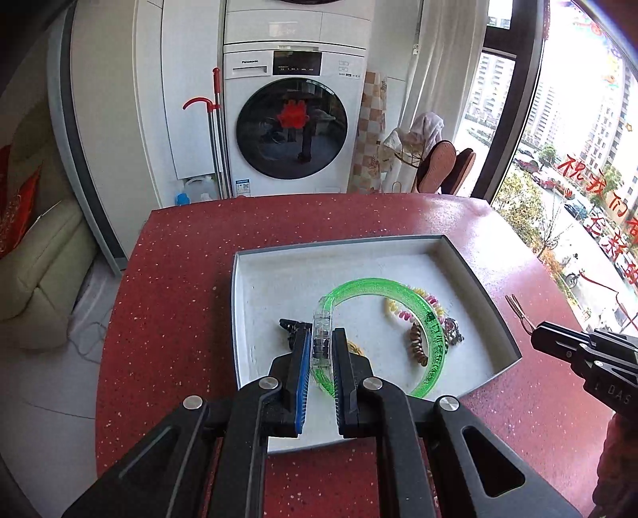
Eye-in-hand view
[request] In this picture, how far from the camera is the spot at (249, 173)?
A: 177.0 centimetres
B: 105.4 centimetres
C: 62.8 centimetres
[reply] B
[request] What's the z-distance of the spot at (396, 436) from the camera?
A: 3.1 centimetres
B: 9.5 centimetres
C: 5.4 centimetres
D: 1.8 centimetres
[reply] C
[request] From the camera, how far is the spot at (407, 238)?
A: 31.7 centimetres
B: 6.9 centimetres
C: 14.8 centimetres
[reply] A
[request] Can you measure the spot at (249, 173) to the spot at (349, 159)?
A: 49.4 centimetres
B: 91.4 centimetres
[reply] A
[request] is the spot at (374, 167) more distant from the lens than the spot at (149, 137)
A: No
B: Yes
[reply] B
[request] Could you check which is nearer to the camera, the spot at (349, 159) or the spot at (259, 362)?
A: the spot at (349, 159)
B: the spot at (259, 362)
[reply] B
